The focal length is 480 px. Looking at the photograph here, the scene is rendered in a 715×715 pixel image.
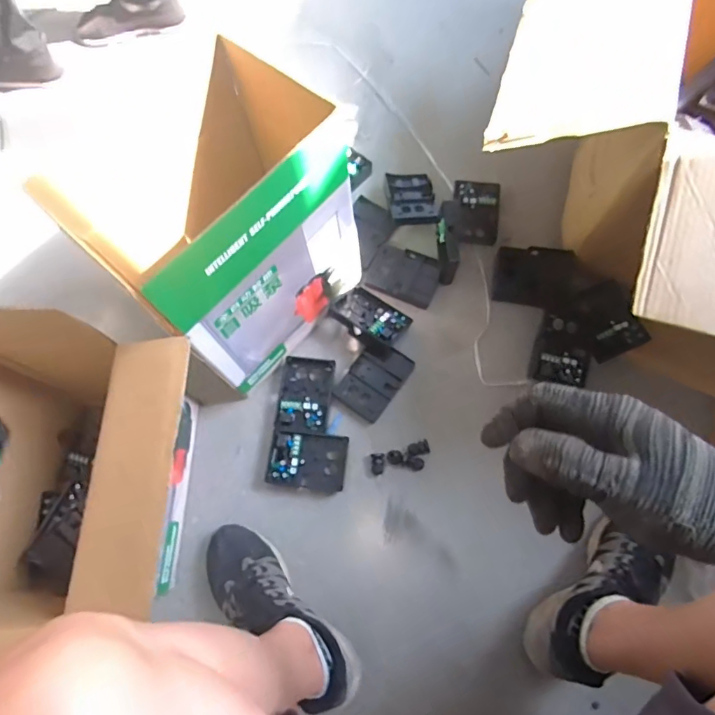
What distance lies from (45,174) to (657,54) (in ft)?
3.644

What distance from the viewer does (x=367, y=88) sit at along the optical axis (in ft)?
3.362

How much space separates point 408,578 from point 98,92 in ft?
3.854

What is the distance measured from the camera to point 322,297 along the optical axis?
795 mm

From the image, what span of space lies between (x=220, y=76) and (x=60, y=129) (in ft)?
2.108

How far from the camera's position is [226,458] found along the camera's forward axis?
0.795 m

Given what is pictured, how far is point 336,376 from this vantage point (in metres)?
0.817

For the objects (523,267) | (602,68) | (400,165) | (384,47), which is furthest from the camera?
(384,47)

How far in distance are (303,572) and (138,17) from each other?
1.154 m

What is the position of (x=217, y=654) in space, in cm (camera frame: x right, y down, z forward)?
(-10.6, 22.5, 36.6)

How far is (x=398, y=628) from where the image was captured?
71.6 cm

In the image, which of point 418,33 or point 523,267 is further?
point 418,33

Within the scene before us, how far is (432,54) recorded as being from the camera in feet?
3.509

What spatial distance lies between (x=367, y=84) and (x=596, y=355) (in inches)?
28.50

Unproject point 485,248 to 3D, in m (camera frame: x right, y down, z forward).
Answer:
(0.236, -0.201, 0.893)

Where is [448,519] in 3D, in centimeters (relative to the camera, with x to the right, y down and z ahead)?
(13.9, 24.7, 73.7)

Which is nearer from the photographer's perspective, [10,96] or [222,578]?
[222,578]

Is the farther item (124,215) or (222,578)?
(124,215)

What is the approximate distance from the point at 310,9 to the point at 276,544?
44.86 inches

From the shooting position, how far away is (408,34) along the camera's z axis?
1.076 metres

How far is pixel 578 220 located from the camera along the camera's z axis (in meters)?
0.805

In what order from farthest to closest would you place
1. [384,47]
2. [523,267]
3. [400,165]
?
[384,47], [400,165], [523,267]

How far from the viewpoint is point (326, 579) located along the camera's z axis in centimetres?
73.6
